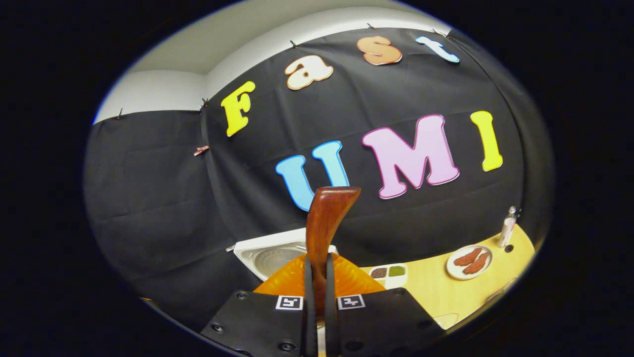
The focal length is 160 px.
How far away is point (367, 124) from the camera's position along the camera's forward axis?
586mm

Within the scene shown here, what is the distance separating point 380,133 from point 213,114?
1.036 meters

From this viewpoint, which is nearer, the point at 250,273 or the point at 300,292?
the point at 300,292

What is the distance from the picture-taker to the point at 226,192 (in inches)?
33.59

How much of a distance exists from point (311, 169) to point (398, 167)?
382 mm

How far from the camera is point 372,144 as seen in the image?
59.1cm

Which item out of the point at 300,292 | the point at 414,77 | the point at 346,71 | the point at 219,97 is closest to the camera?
the point at 300,292

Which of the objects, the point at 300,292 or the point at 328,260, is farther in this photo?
the point at 328,260

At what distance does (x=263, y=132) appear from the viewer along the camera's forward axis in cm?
75.6

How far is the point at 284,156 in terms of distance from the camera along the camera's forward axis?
2.457 ft

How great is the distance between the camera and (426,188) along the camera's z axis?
535mm

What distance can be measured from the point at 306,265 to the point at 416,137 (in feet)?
2.056

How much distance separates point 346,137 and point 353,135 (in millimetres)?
29

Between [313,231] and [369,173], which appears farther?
[369,173]

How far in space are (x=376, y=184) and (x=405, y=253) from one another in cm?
42.5

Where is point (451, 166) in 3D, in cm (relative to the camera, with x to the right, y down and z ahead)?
(54.3, -7.1, 46.8)

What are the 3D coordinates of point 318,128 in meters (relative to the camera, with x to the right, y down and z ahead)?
(0.004, -0.271, 0.678)

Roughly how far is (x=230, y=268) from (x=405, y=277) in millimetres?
1039

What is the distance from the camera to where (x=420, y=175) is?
0.535 meters

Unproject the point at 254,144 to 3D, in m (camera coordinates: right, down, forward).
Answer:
(-0.331, -0.227, 0.774)

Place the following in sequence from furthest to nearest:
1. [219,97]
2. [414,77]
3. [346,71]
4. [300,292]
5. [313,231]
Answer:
1. [219,97]
2. [346,71]
3. [414,77]
4. [313,231]
5. [300,292]

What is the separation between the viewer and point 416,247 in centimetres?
58.7

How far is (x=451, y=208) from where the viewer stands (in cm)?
49.1
